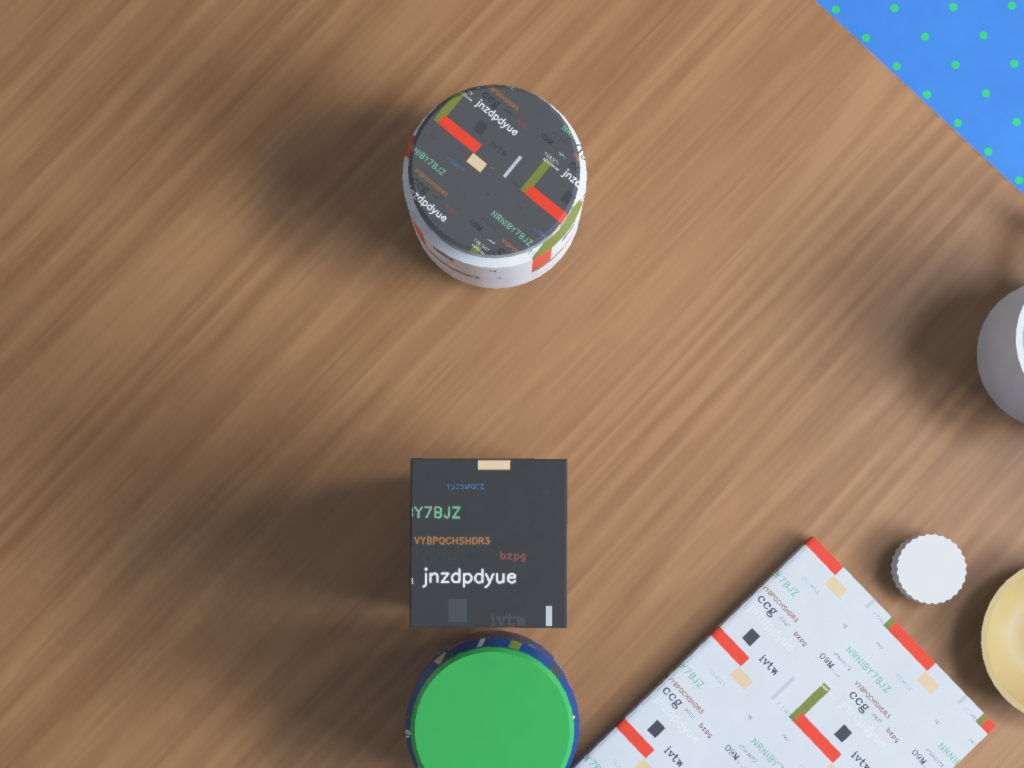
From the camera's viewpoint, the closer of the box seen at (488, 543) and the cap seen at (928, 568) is the box.
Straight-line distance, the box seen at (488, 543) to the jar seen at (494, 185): 186 millimetres.
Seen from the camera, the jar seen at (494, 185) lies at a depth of 940 millimetres.
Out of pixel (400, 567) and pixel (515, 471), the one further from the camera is pixel (400, 567).
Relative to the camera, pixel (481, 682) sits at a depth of 929 millimetres.
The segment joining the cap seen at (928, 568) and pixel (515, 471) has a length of 277 millimetres.
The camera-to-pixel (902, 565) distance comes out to 1018 millimetres.
